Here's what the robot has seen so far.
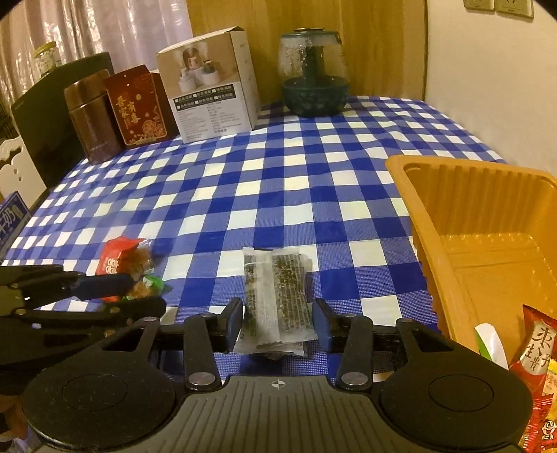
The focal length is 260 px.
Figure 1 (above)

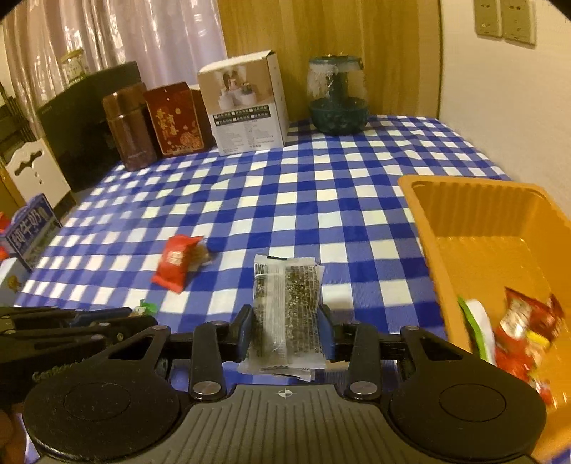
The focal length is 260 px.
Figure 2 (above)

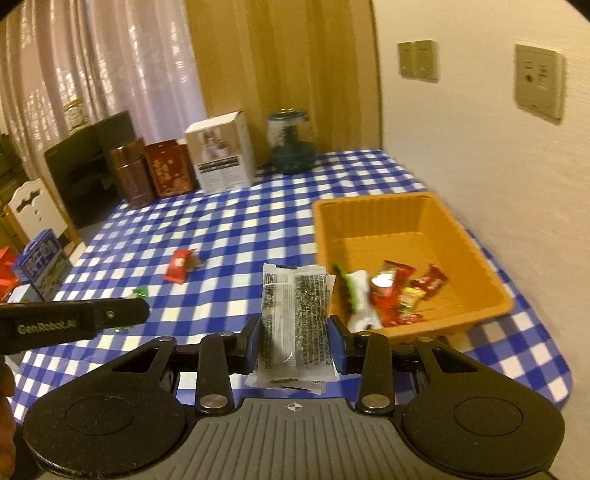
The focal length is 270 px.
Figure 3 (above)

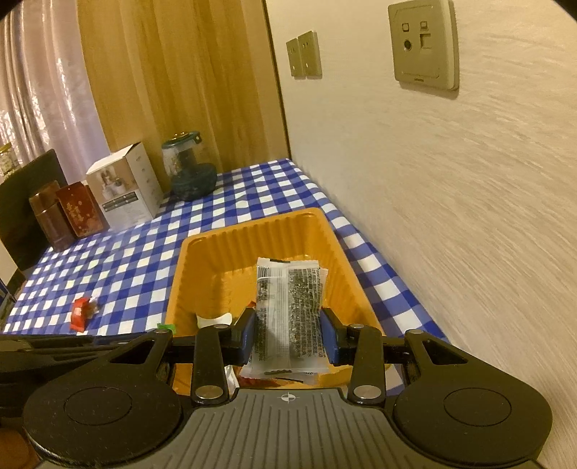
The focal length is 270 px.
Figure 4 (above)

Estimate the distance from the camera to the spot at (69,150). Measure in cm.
121.2 centimetres
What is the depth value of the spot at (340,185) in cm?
49.1 centimetres
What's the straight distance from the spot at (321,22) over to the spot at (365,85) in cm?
15.9 centimetres
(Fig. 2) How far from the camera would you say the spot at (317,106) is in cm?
48.1 centimetres
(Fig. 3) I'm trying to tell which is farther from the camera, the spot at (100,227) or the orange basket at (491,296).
the spot at (100,227)
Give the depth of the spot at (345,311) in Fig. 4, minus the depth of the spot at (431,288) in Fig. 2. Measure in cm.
6.1 centimetres
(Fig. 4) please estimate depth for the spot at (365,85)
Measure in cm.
28.9 centimetres
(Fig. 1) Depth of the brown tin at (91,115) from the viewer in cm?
38.9 centimetres
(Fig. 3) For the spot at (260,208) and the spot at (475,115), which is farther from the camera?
the spot at (260,208)
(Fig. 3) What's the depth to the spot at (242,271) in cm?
44.7 centimetres
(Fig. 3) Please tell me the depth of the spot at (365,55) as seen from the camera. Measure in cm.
62.3 centimetres
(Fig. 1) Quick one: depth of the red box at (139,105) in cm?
40.4 centimetres
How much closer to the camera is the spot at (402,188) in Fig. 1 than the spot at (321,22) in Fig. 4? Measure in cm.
15.9 centimetres
